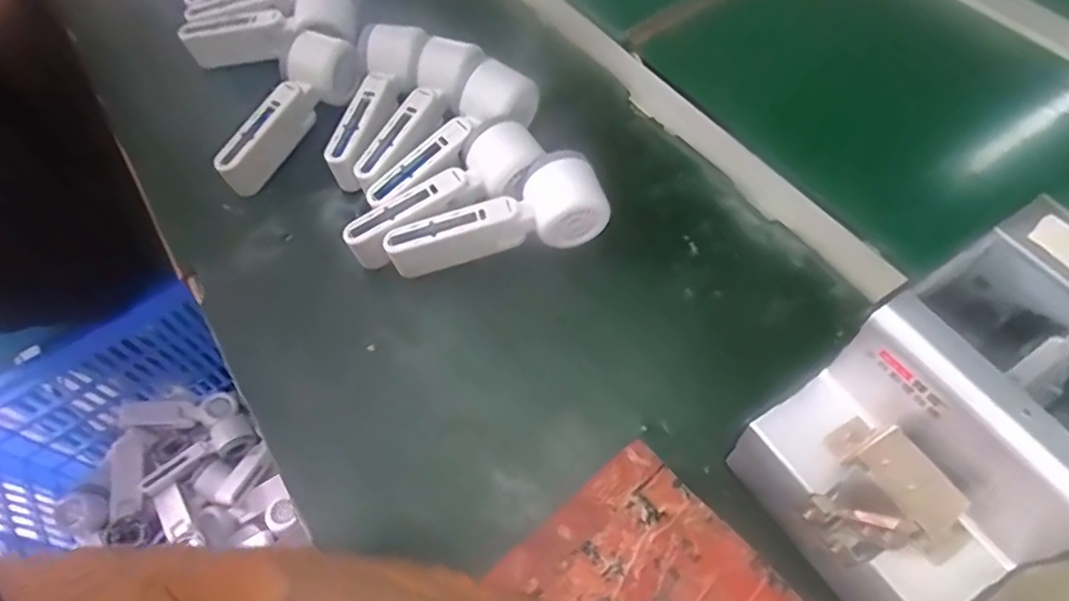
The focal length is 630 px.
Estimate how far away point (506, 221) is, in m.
0.442
